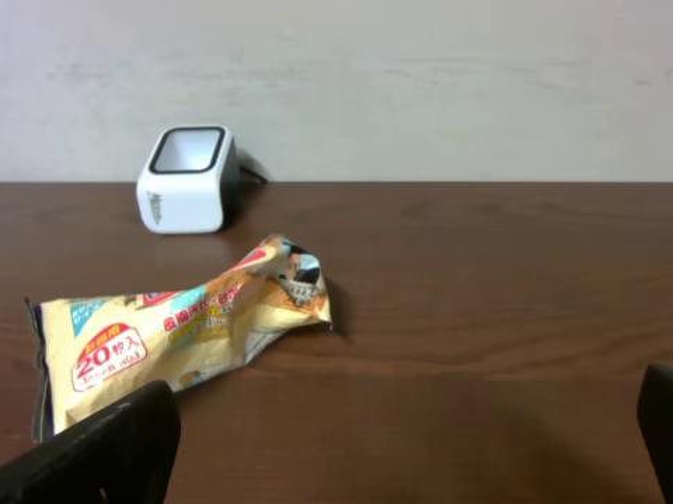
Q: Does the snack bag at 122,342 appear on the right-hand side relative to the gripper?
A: no
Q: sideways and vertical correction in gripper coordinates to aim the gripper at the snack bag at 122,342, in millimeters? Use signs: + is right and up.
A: -154, -81
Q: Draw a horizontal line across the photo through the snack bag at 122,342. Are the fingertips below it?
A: yes
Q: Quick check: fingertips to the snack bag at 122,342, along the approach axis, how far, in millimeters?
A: 135
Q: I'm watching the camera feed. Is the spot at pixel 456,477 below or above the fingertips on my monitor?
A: below
